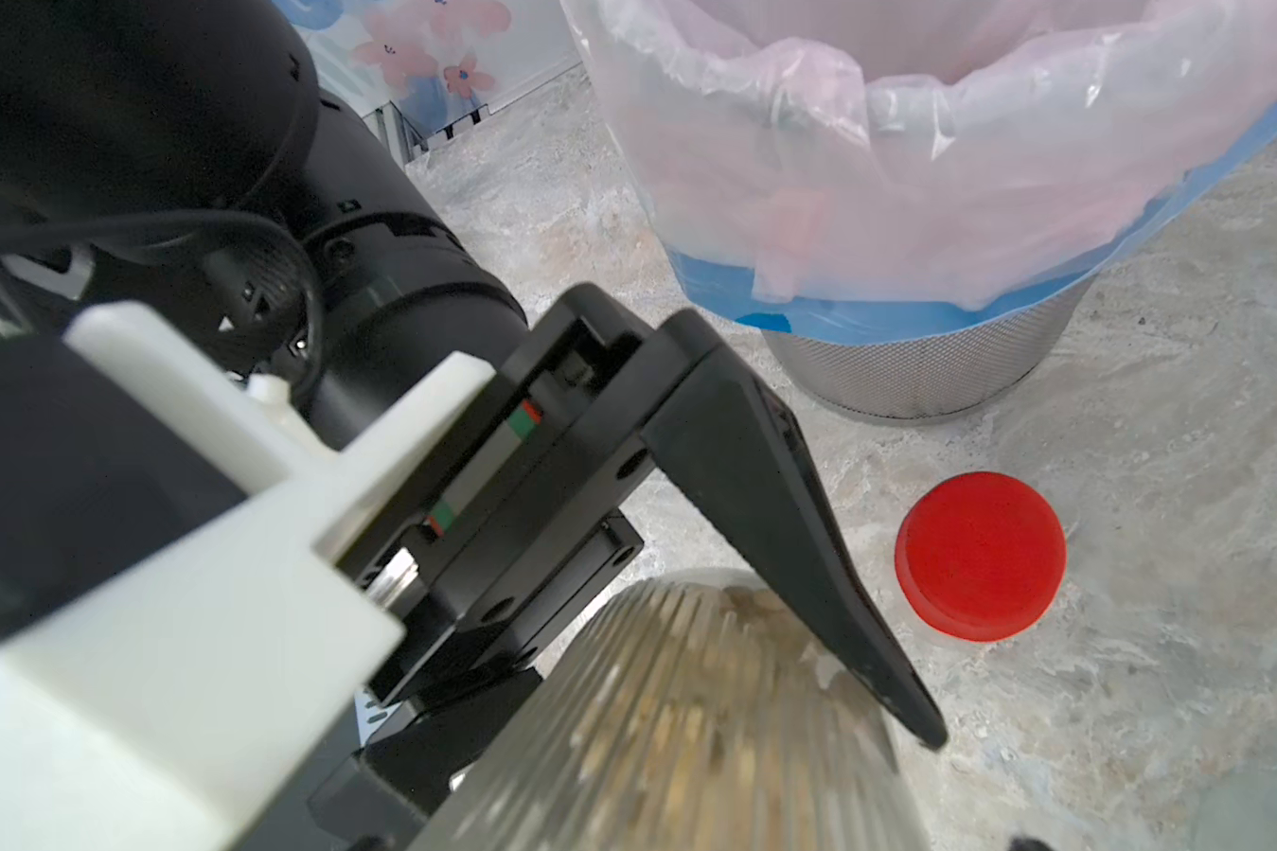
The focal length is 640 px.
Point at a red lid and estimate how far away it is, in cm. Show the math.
Location: (979, 546)
Opposite edges: (912, 603), (1052, 510)
Span in the image = √((1052 - 912)² + (603 - 510)²) = 168 px
Physical span ≈ 7.1 cm
Depth = focal length · physical span / span in the image = 640 · 7.1 / 168 = 27.0 cm
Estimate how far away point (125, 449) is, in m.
0.060
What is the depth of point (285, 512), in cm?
6.8
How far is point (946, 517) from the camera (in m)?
0.287
